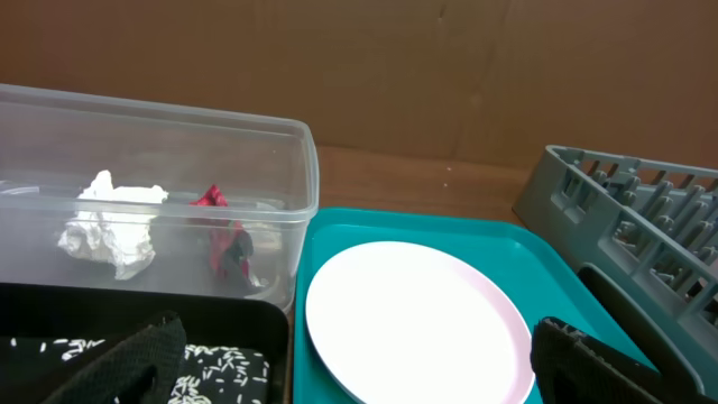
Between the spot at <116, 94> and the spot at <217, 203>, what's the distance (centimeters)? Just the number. 33
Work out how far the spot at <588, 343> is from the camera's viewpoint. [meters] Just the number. 0.08
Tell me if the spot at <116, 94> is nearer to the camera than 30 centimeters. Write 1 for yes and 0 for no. 0
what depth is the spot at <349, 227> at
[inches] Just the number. 17
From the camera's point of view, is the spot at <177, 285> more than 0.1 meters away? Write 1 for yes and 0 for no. 1
